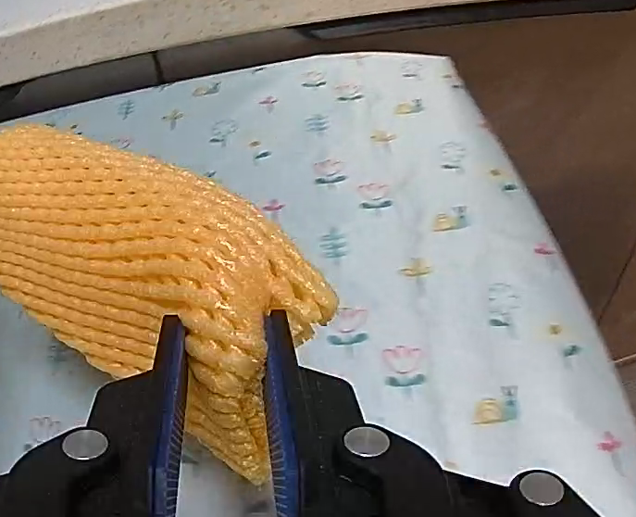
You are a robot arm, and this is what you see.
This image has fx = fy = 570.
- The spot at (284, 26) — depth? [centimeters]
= 37.1
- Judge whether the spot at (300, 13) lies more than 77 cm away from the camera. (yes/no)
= no
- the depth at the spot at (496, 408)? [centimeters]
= 20.9
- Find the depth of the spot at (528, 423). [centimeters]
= 20.3
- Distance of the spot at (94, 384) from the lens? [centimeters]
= 23.1
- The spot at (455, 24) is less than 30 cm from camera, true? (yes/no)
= no
